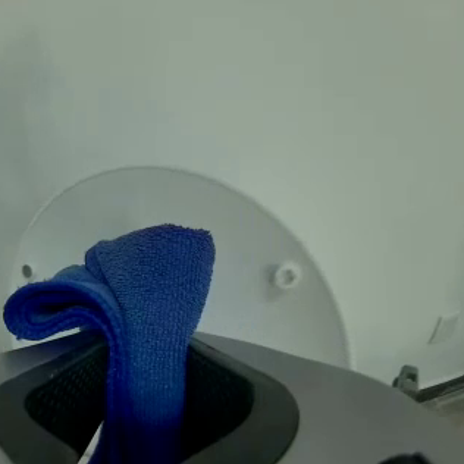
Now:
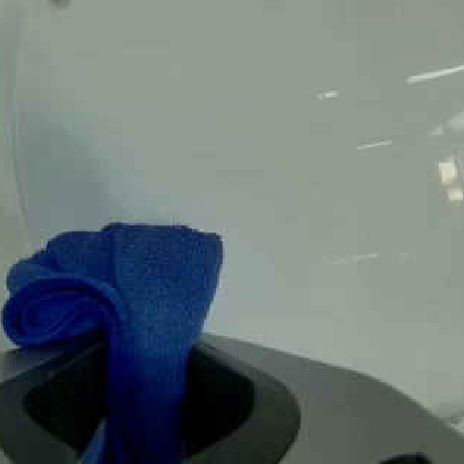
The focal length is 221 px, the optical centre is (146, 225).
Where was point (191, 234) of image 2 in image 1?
moved
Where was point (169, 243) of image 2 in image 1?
moved
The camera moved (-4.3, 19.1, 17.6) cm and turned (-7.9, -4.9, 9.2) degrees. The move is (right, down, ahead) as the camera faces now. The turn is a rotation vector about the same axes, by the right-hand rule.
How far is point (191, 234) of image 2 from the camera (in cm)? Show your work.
In image 1: it moved, so can't triangulate
Estimated depth ≈ 10.1 cm
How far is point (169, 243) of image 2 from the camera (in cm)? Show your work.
In image 1: it moved, so can't triangulate
Estimated depth ≈ 10.0 cm
